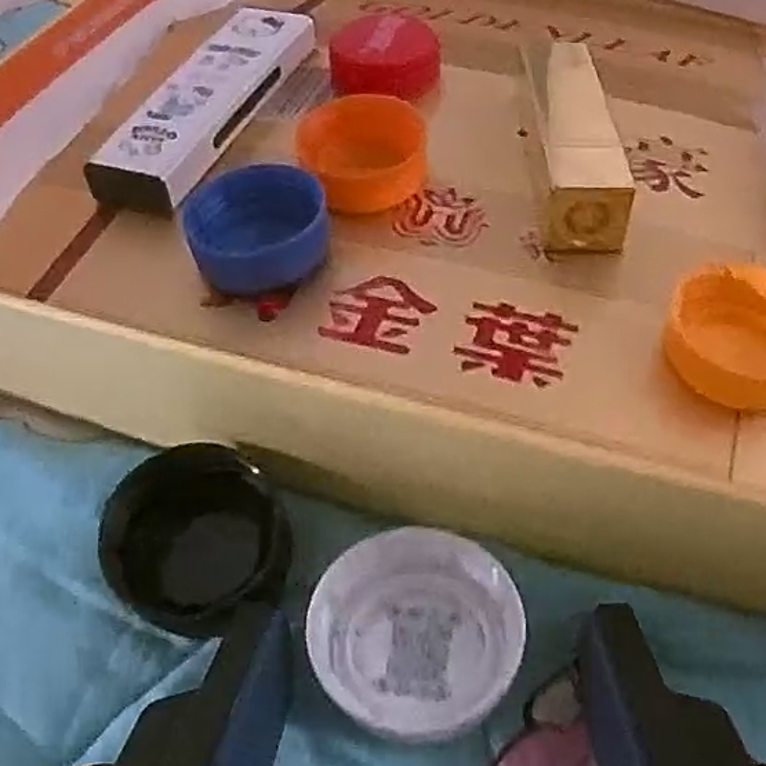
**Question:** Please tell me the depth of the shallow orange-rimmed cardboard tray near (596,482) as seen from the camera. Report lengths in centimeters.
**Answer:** It's roughly 11.4 cm from the lens.

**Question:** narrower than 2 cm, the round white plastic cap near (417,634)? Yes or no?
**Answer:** No.

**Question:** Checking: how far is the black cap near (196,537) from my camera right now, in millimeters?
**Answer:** Somewhere near 135 mm.

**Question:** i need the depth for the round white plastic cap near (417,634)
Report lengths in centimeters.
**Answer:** It's about 11.9 cm away.

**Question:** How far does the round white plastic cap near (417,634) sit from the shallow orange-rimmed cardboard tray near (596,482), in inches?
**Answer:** 1.3 in

